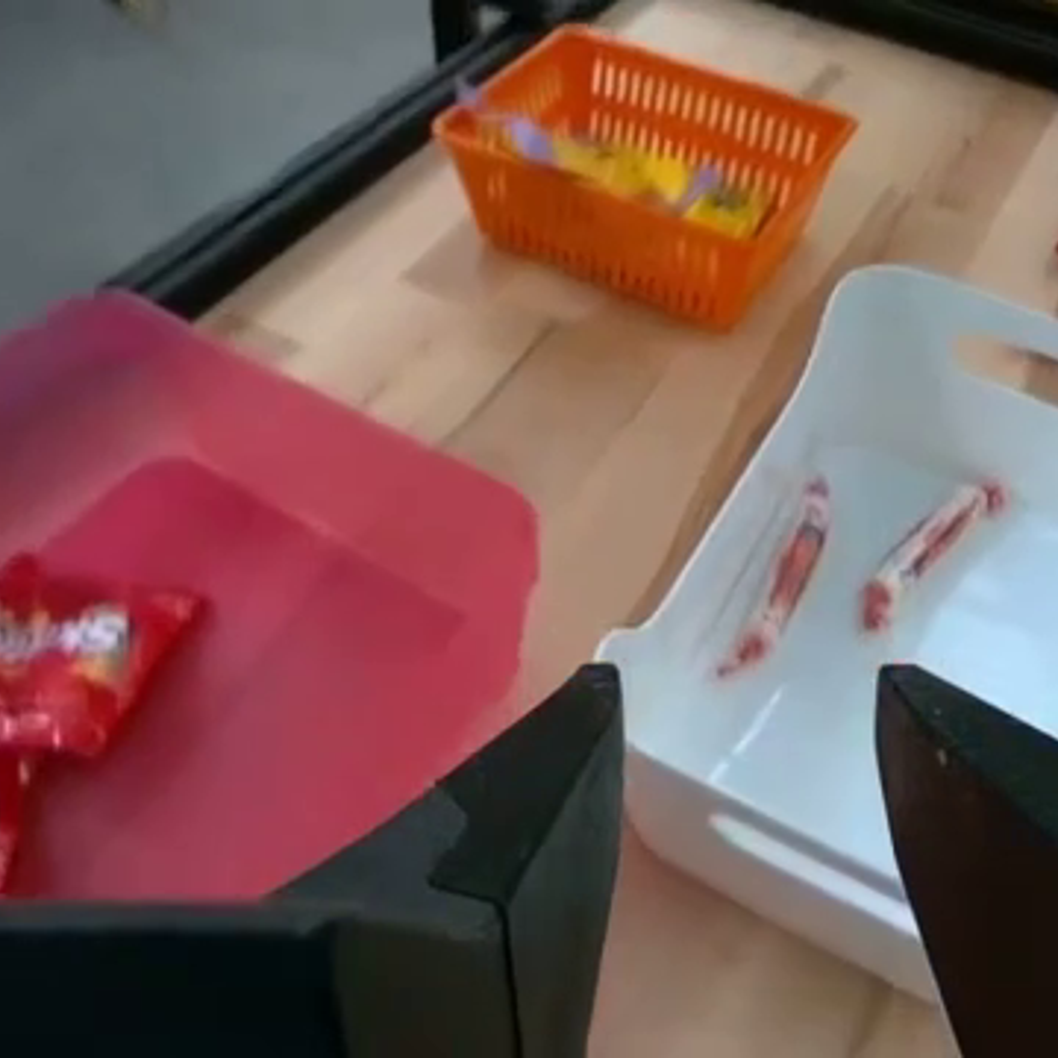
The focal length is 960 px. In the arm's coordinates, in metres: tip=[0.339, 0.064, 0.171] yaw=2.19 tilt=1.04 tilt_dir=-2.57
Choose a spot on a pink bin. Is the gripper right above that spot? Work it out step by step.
Pink bin: at (113, 451)
Going straight down, the gripper lands at: (653, 1047)
Error right in the image ≈ -0.195 m
Error up in the image ≈ 0.186 m
Image right, in the arm's axes = (cos(yaw), sin(yaw)) = (cos(2.19), sin(2.19)) = (-0.580, 0.814)
Image up, in the arm's axes = (-sin(yaw), cos(yaw)) = (-0.814, -0.580)
Move = error right × image right + error up × image up = -0.195 × (-0.580, 0.814) + 0.186 × (-0.814, -0.580) = (-0.038, -0.267) m
New position = tip + move = (0.339, 0.064) + (-0.038, -0.267) = (0.301, -0.203) m
Length of the move = √((-0.038)² + (-0.267)²) = 0.270 m
Lined up (within 0.02 m)? 0.270 ≥ 0.02, so no
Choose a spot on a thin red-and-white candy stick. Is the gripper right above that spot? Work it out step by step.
Thin red-and-white candy stick: at (974, 501)
Going straight down, the gripper lands at: (653, 1047)
Error right in the image ≈ 0.115 m
Error up in the image ≈ 0.176 m
Image right, in the arm's axes = (cos(yaw), sin(yaw)) = (cos(2.19), sin(2.19)) = (-0.580, 0.814)
Image up, in the arm's axes = (-sin(yaw), cos(yaw)) = (-0.814, -0.580)
Move = error right × image right + error up × image up = 0.115 × (-0.580, 0.814) + 0.176 × (-0.814, -0.580) = (-0.210, -0.008) m
New position = tip + move = (0.339, 0.064) + (-0.210, -0.008) = (0.129, 0.056) m
Length of the move = √((-0.210)² + (-0.008)²) = 0.210 m
Lined up (within 0.02 m)? 0.210 ≥ 0.02, so no
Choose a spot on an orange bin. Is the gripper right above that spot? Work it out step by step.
Orange bin: at (603, 89)
Going straight down, the gripper lands at: (653, 1047)
Error right in the image ≈ -0.030 m
Error up in the image ≈ 0.408 m
Image right, in the arm's axes = (cos(yaw), sin(yaw)) = (cos(2.19), sin(2.19)) = (-0.580, 0.814)
Image up, in the arm's axes = (-sin(yaw), cos(yaw)) = (-0.814, -0.580)
Move = error right × image right + error up × image up = -0.030 × (-0.580, 0.814) + 0.408 × (-0.814, -0.580) = (-0.315, -0.261) m
New position = tip + move = (0.339, 0.064) + (-0.315, -0.261) = (0.024, -0.197) m
Length of the move = √((-0.315)² + (-0.261)²) = 0.409 m
Lined up (within 0.02 m)? 0.409 ≥ 0.02, so no
